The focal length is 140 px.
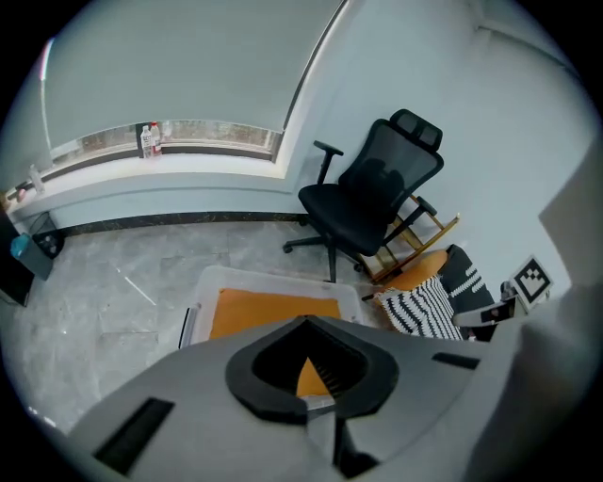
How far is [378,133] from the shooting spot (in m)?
0.729

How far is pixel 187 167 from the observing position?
0.572m

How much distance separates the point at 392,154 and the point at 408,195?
0.276 meters

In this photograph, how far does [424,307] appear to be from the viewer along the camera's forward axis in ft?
1.827

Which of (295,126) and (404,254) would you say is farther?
(404,254)

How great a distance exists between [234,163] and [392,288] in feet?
3.807

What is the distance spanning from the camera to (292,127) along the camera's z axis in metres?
0.711

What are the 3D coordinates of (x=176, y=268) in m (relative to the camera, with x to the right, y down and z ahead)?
(-0.671, 0.133, 0.589)

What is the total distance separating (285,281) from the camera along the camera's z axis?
1.621ft

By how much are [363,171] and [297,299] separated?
2.853 feet

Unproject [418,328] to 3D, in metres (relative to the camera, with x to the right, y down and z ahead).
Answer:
(0.550, 0.412, 0.518)

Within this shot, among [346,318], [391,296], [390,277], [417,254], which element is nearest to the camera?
[346,318]

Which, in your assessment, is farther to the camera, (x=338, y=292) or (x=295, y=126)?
(x=295, y=126)

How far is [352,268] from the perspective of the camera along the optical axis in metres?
1.098

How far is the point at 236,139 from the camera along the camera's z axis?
78.7cm

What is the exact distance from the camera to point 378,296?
698 millimetres

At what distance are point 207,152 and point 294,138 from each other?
1.876ft

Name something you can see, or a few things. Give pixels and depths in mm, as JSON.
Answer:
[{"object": "bin", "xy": [273, 280], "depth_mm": 481}]
